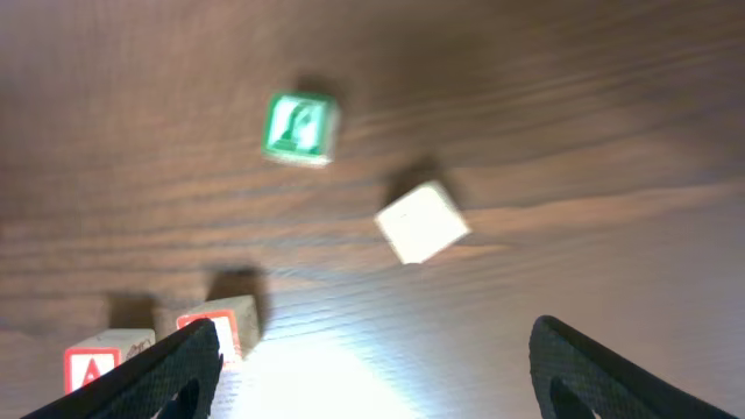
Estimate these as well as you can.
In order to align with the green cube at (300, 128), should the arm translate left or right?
left
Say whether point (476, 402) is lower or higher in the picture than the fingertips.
lower
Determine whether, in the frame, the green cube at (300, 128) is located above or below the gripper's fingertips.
above
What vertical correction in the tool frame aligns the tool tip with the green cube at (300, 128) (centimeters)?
up: 2.9
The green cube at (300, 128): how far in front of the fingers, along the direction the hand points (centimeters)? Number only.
11.4
